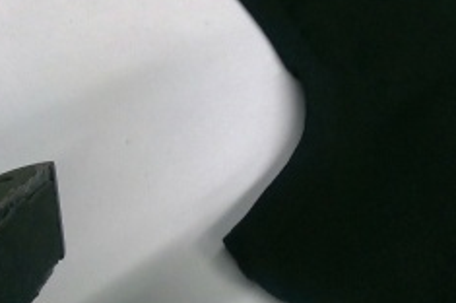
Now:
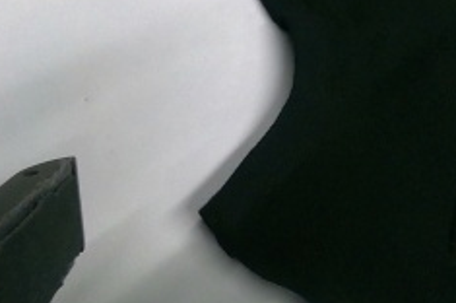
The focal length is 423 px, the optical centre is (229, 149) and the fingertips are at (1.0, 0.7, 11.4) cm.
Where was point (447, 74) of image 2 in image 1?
[444, 117]
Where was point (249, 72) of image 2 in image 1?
[263, 116]
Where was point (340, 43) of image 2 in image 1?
[346, 91]
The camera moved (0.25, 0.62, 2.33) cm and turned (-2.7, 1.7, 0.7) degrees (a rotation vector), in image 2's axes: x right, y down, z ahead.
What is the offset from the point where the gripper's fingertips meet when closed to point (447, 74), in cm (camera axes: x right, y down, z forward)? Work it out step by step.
Match in image 1: (444, 117)
Lens distortion: small
Corrected for the turn = (444, 117) rotated by (2.7, -1.7, -0.7) degrees = (429, 95)
Disparity in y = 95 - 74 = 21 px
Pixels from centre = 95 - 149 = -54 px
Depth = (focal length × move down - pixels from centre × move ahead) / disparity = (423 × 0.62 - (-54) × 2.33) / 21 = (262.26 - (-125.82)) / 21 = 388.08 / 21 = 18.5 cm
Right of the camera = (x - centre x) × depth / focal length = (447 - 229) × 18.5 / 423 = 9.5 cm
Down from the camera = (y - centre y) × depth / focal length = (74 - 149) × 18.5 / 423 = -3.3 cm
Offset = (right, down, depth) - fingertips = (9.5, -3.3, 18.5) - (1.0, 0.7, 11.4) = (8.5, -4.0, 7.1) cm
Between the fingers? no
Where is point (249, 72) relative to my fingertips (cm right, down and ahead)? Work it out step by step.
Match in image 1: (263, 116)
Lens distortion: small
Corrected for the turn = (263, 116) rotated by (2.7, -1.7, -0.7) degrees = (250, 96)
Disparity in y = 96 - 72 = 24 px
Pixels from centre = 96 - 149 = -53 px
Depth = (focal length × move down - pixels from centre × move ahead) / disparity = (423 × 0.62 - (-53) × 2.33) / 24 = (262.26 - (-123.49)) / 24 = 385.75 / 24 = 16.1 cm
Right of the camera = (x - centre x) × depth / focal length = (249 - 229) × 16.1 / 423 = 0.8 cm
Down from the camera = (y - centre y) × depth / focal length = (72 - 149) × 16.1 / 423 = -2.9 cm
Offset = (right, down, depth) - fingertips = (0.8, -2.9, 16.1) - (1.0, 0.7, 11.4) = (-0.2, -3.6, 4.7) cm
Between the fingers? no
